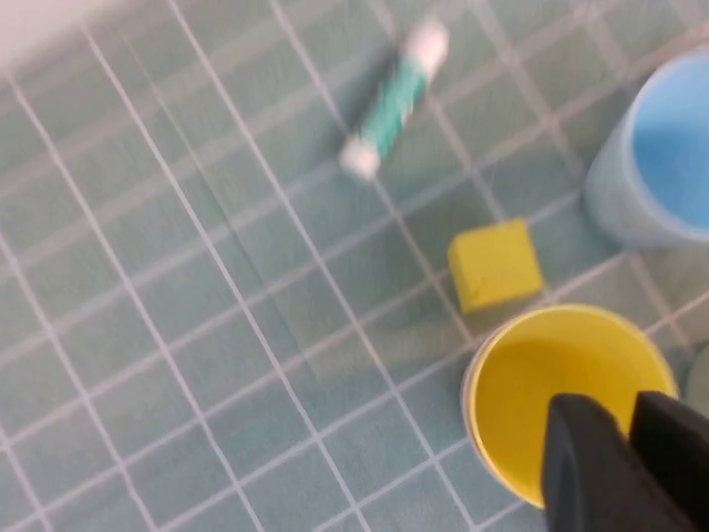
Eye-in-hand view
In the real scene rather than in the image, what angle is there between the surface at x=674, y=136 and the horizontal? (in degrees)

~83 deg

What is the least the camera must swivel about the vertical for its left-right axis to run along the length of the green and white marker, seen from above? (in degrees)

~61 deg

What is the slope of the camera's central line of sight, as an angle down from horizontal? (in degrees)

~84 deg

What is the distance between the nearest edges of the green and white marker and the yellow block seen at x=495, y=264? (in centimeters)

~5.4cm

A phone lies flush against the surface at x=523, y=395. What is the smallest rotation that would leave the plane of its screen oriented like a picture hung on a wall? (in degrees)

~86 deg

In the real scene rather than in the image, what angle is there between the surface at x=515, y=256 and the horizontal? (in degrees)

~2 deg

